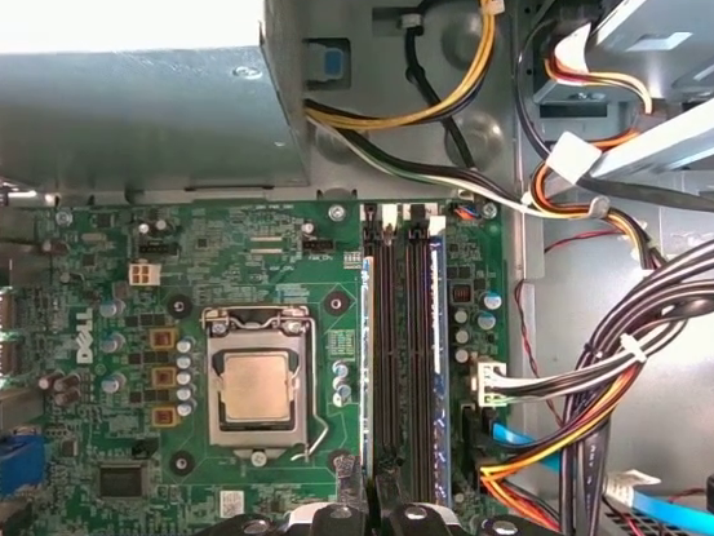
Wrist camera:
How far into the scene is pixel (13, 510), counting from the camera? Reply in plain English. From the viewpoint of this photo, pixel (13, 510) is 8.9 inches away.
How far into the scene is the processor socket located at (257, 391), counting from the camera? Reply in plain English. From the viewpoint of this photo, the processor socket located at (257, 391) is 9.4 inches away.
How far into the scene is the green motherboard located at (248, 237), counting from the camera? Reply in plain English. From the viewpoint of this photo, the green motherboard located at (248, 237) is 9.8 inches away.
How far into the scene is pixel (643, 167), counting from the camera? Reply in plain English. From the viewpoint of this photo, pixel (643, 167) is 6.9 inches away.
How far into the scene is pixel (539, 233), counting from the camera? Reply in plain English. From the viewpoint of this photo, pixel (539, 233) is 10.1 inches away.
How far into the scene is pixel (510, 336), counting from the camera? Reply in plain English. From the viewpoint of this photo, pixel (510, 336) is 10.2 inches away.
